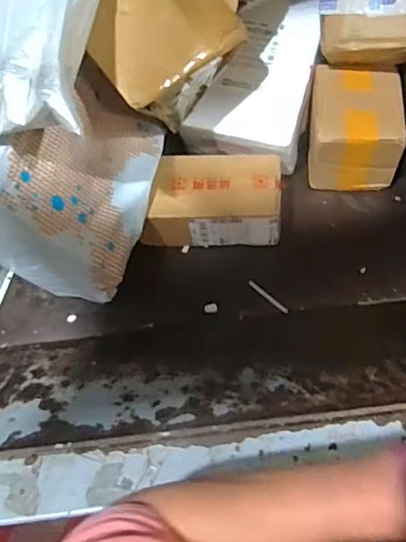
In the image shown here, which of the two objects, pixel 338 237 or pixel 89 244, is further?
pixel 338 237

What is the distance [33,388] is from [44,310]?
143 mm

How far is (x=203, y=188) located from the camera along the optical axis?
0.750 meters

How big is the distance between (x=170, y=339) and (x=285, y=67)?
429 millimetres

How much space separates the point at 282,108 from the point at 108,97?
247 mm

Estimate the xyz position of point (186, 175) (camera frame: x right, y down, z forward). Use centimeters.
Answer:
(-2.2, -13.9, 76.2)

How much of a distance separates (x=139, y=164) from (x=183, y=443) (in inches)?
14.47

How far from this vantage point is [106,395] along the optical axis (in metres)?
0.635

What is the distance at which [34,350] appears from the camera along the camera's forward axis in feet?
2.391

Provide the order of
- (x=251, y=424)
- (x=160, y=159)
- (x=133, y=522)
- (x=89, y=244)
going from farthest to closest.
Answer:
(x=160, y=159), (x=89, y=244), (x=251, y=424), (x=133, y=522)

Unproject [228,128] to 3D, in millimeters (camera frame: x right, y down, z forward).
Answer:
(39, -212, 776)

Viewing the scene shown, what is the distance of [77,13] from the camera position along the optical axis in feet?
1.809

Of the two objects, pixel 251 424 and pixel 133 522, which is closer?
pixel 133 522

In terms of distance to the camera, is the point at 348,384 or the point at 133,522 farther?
the point at 348,384

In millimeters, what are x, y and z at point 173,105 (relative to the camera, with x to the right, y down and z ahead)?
(-37, -215, 677)

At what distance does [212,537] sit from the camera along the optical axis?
364 millimetres

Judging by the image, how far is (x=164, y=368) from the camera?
66.3cm

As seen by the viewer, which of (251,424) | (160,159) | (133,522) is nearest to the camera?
(133,522)

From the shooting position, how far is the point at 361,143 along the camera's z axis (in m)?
0.709

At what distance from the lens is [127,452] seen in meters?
0.571

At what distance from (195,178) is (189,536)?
0.499 m

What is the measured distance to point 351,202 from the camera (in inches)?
31.94

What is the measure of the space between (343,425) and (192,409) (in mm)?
163
